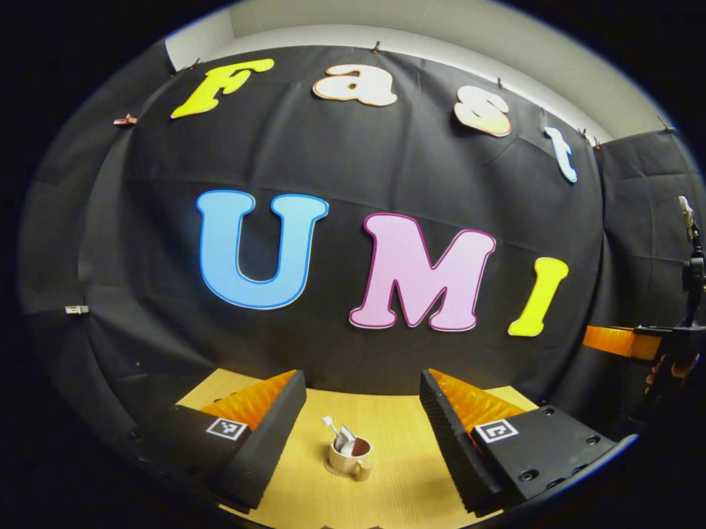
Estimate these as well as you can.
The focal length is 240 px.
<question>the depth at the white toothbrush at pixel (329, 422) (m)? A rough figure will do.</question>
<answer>~0.36 m.</answer>
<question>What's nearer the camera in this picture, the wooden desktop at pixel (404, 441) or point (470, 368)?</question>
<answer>The wooden desktop at pixel (404, 441).</answer>
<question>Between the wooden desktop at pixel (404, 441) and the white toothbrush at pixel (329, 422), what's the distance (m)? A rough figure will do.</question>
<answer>~0.25 m.</answer>
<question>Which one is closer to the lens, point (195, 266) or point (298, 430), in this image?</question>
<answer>Point (298, 430).</answer>
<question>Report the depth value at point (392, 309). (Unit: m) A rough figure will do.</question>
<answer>~0.57 m.</answer>
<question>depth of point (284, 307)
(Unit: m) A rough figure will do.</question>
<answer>~0.55 m.</answer>
